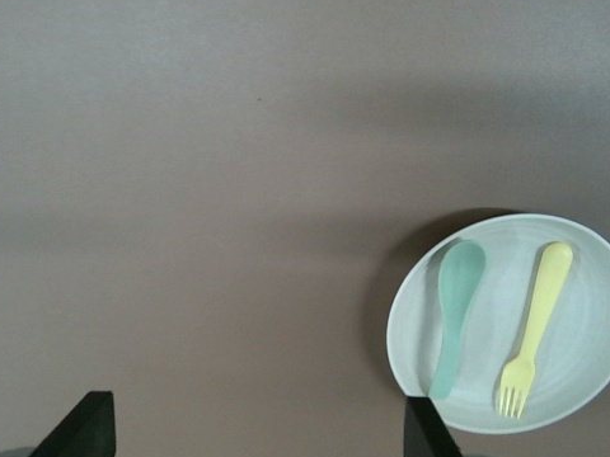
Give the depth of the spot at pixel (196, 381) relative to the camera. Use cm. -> 43.9 cm
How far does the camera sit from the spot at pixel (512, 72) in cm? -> 36.5 cm
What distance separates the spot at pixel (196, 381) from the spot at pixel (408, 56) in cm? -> 32.5 cm
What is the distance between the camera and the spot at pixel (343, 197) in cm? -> 39.1 cm
